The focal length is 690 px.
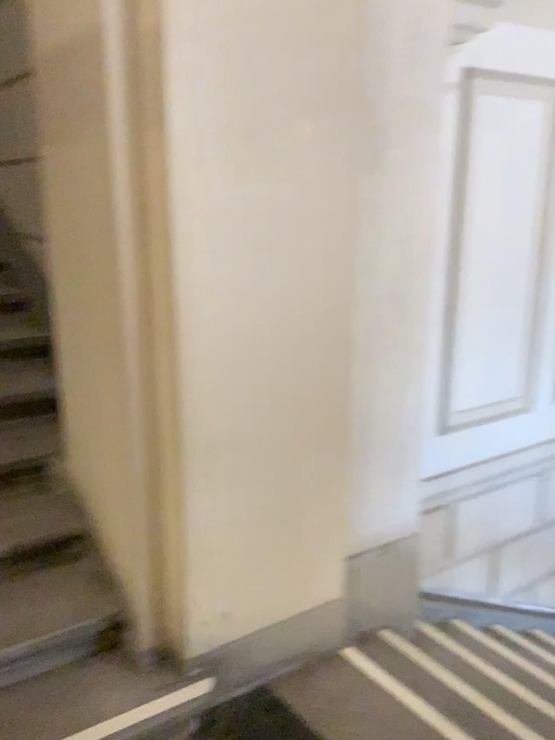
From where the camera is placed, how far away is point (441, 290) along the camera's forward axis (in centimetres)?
284

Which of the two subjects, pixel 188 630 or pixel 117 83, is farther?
pixel 188 630

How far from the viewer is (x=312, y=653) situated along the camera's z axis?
2.21 m

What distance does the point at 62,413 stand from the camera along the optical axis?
7.23 ft

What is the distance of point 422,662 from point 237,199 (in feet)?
5.65

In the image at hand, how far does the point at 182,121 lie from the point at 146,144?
0.10 metres

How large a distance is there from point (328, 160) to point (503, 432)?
1940mm

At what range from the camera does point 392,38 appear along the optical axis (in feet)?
6.90

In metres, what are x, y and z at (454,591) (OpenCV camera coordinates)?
(0.86, 1.08, 3.38)

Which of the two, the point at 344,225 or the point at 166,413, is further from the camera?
the point at 344,225

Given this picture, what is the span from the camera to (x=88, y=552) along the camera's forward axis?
2.22 metres

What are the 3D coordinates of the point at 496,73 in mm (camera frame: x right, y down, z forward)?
(867, -1174, 2781)

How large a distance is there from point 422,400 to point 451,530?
0.95 m

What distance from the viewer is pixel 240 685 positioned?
6.71 feet

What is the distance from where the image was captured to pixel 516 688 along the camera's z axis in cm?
247

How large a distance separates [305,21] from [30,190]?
1773 mm

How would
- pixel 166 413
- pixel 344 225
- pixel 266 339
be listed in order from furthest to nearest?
pixel 344 225
pixel 266 339
pixel 166 413

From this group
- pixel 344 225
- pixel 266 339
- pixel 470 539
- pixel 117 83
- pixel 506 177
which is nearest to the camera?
pixel 117 83

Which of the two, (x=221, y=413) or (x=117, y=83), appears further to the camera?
(x=221, y=413)

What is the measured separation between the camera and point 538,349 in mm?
3329

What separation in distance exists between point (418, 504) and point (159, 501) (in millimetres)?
1532

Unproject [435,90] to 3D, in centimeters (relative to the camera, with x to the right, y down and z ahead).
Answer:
(50, -90, 224)

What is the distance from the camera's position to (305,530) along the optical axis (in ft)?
6.82
